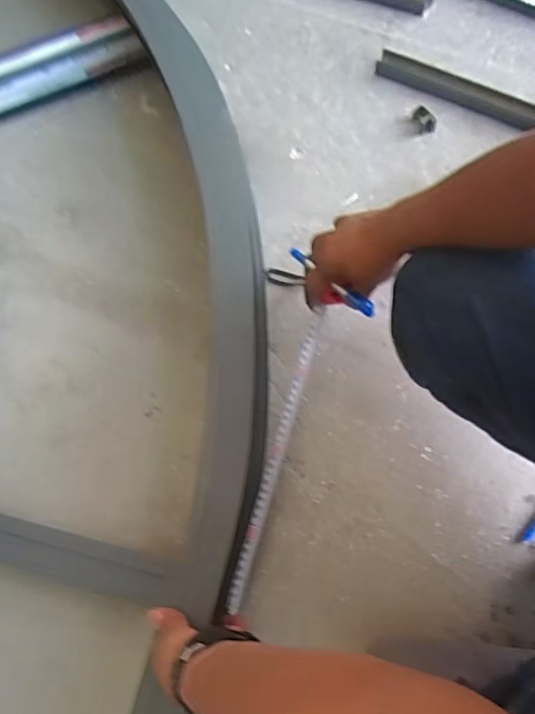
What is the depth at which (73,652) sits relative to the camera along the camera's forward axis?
2.114 feet

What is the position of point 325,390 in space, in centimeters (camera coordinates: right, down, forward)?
(7.9, 4.9, 73.5)

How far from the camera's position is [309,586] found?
63.1 centimetres

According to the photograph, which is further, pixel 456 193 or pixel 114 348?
pixel 114 348

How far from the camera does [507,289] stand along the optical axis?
1.477 feet

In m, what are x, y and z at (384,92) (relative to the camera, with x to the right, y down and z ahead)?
(0.191, -0.411, 0.936)

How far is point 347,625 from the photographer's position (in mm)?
603

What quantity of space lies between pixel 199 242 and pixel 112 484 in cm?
35.6

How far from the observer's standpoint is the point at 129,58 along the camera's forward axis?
38.04 inches

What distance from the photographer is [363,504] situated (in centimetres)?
66.4

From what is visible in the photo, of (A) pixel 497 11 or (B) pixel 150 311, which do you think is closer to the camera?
(B) pixel 150 311

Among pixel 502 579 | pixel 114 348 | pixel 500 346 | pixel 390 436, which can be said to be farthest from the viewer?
pixel 114 348

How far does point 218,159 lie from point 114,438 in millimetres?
427

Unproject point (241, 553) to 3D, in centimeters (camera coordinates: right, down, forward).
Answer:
(-2.8, 22.2, 61.0)

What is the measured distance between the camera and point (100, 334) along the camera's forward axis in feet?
2.695

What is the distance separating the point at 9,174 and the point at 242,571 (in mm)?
704

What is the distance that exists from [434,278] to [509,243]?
8.3 cm

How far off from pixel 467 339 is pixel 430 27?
74.1 cm

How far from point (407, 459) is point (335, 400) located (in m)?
0.121

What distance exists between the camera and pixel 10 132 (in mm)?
966

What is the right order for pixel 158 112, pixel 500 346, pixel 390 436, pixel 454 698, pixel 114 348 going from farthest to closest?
pixel 158 112 > pixel 114 348 > pixel 390 436 > pixel 500 346 > pixel 454 698

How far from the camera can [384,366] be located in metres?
0.738

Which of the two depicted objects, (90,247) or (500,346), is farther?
(90,247)
